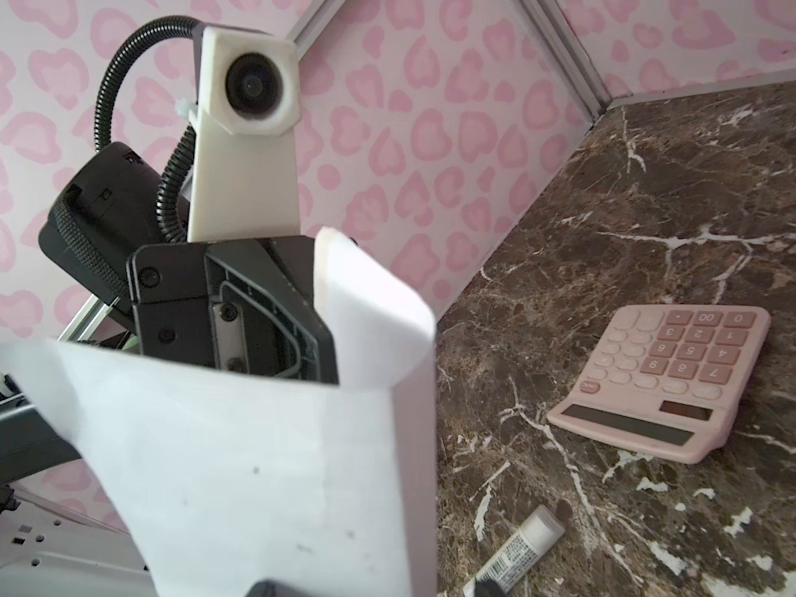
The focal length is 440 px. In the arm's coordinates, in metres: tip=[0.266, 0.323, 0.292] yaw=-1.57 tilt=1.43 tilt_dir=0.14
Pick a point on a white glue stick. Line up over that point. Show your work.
White glue stick: pixel (532, 540)
Going straight down, the gripper lands at: (365, 565)
Error right in the image ≈ -0.087 m, after correcting for the viewing angle (in raw pixels, the point is right of the landing spot)
Error up in the image ≈ 0.129 m
Image right, in the arm's axes = (cos(yaw), sin(yaw)) = (cos(-1.57), sin(-1.57)) = (0.001, -1.000)
Image up, in the arm's axes = (-sin(yaw), cos(yaw)) = (1.000, 0.001)
Move = error right × image right + error up × image up = -0.087 × (0.001, -1.000) + 0.129 × (1.000, 0.001) = (0.129, 0.087) m
Goal = tip + move = (0.266, 0.323) + (0.129, 0.087) = (0.395, 0.410) m
Distance to move = √(0.129² + 0.087²) = 0.156 m
Lined up before the move (within 0.02 m)? 0.156 ≥ 0.02, so no
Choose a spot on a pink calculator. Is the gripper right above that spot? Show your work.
Pink calculator: pixel (653, 397)
Going straight down, the gripper lands at: (365, 565)
Error right in the image ≈ 0.044 m
Error up in the image ≈ 0.187 m
Image right, in the arm's axes = (cos(yaw), sin(yaw)) = (cos(-1.57), sin(-1.57)) = (0.001, -1.000)
Image up, in the arm's axes = (-sin(yaw), cos(yaw)) = (1.000, 0.001)
Move = error right × image right + error up × image up = 0.044 × (0.001, -1.000) + 0.187 × (1.000, 0.001) = (0.187, -0.044) m
Goal = tip + move = (0.266, 0.323) + (0.187, -0.044) = (0.453, 0.279) m
Distance to move = √(0.187² + (-0.044)²) = 0.192 m
Lined up (within 0.02 m)? 0.192 ≥ 0.02, so no
